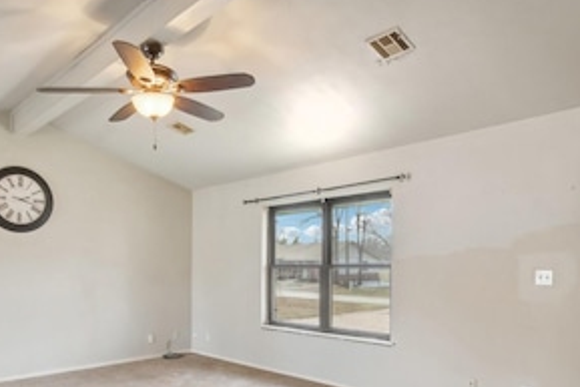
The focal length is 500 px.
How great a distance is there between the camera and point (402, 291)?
4.53 m

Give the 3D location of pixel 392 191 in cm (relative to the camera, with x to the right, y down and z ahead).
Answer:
(93, 3, 475)

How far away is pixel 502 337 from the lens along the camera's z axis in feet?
12.7

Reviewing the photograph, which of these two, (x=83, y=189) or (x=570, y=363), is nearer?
(x=570, y=363)

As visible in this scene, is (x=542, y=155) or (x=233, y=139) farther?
(x=233, y=139)

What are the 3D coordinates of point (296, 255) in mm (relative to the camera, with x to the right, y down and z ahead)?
(53, 770, 5782)

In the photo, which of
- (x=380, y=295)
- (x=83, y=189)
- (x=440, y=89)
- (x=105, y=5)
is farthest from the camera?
(x=83, y=189)

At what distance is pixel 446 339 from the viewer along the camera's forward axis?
4.19 metres

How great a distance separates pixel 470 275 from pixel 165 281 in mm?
4011

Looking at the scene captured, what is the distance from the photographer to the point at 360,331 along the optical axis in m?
5.01

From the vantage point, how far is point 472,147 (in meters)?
4.25

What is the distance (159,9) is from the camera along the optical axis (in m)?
3.04

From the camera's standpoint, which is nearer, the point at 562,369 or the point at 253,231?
the point at 562,369

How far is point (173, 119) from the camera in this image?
16.6 ft

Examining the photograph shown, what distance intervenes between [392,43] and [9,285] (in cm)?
452

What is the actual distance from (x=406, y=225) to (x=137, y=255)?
3501 mm

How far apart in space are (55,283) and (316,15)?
4.20 metres

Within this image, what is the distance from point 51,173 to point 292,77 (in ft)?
10.7

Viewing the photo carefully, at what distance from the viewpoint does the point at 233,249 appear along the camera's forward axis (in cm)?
629

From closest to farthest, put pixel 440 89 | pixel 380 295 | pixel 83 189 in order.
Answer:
pixel 440 89 < pixel 380 295 < pixel 83 189

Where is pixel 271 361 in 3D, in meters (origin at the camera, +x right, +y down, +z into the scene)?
(-0.22, 2.02, 5.62)

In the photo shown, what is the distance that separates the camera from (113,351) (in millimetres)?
5875

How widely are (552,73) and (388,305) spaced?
2382 mm
